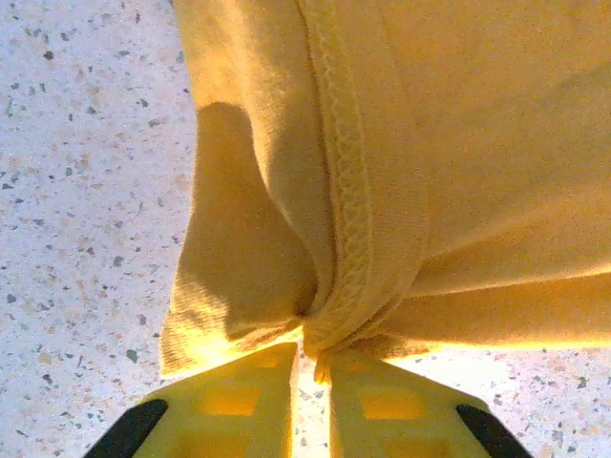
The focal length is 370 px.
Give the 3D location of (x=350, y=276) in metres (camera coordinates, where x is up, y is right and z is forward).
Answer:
(-0.011, 0.010, 0.084)

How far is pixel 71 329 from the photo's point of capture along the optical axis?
0.11 m

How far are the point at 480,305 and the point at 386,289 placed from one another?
0.102ft

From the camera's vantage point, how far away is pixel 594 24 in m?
0.09

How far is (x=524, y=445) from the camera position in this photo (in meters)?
0.11

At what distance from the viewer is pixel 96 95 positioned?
0.321ft

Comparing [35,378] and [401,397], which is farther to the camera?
[35,378]

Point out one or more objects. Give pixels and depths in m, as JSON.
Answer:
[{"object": "cloth", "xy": [458, 143], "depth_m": 0.094}]

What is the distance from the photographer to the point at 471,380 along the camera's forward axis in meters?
0.11

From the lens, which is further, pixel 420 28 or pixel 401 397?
pixel 420 28

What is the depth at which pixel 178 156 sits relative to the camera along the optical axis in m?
0.10

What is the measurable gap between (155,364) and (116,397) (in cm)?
1.7

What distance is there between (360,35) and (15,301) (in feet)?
0.39

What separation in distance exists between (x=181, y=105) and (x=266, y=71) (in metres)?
0.03

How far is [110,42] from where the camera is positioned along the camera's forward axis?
0.314 ft

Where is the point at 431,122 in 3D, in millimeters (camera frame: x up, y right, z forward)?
(27, 32, 93)

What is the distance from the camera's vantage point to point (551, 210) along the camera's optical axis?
0.09 m

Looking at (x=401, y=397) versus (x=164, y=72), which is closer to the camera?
(x=401, y=397)
